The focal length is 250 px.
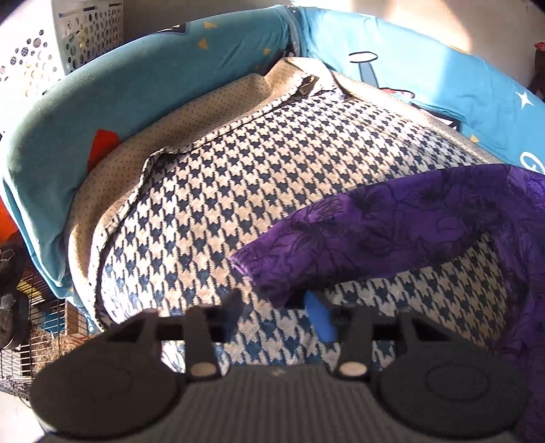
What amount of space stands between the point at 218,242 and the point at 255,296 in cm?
6.4

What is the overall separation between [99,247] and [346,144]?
33.5 centimetres

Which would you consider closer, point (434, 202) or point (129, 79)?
point (129, 79)

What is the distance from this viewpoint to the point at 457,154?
338 mm

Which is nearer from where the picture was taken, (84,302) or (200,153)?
(84,302)

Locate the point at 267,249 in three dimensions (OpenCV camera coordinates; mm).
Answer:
(-8, 12, 207)

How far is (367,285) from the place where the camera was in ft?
0.727

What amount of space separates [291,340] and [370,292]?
3.31 inches

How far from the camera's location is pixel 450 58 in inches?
11.75

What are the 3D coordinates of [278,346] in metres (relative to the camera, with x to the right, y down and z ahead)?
(0.000, 0.089, 0.189)

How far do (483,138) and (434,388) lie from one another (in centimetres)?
49.5

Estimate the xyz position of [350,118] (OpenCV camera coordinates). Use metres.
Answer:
(0.115, -0.185, 0.364)

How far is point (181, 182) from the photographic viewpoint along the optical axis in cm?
27.5

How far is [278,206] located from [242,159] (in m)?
0.086

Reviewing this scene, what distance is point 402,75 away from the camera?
371 mm

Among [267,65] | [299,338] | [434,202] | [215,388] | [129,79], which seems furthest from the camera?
[267,65]

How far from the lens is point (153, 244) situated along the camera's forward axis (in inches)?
9.16

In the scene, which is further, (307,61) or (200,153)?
(307,61)

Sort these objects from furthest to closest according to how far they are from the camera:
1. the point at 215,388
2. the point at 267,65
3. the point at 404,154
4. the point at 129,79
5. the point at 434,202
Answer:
the point at 267,65 → the point at 404,154 → the point at 434,202 → the point at 129,79 → the point at 215,388

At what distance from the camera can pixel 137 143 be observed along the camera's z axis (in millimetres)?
265

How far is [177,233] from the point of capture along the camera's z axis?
23.8 cm

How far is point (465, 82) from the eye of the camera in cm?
30.6

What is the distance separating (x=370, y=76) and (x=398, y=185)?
0.962ft
